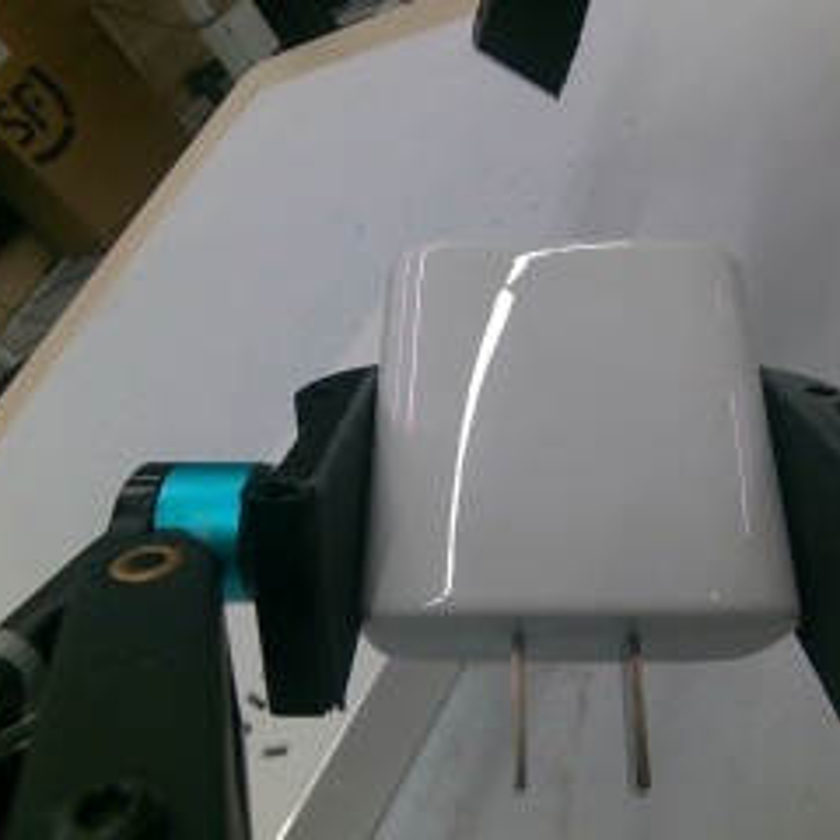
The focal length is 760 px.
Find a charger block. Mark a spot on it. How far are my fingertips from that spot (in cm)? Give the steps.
Where the fingertips would meet: at (566, 462), depth ≈ 11.2 cm
Charger block: at (575, 523), depth ≈ 9.1 cm
Ahead = object depth - fingertip depth = 9.1 - 11.2 = -2.1 cm
Right of the fingertips ≈ -0.1 cm
Down from the fingertips ≈ 0.6 cm
Straight-line distance = √(ahead² + right² + down²) = √((-2.1)² + (-0.1)² + 0.6²) = 2.2 cm
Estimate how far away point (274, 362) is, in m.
0.338
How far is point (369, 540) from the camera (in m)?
0.093
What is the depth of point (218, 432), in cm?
32.3
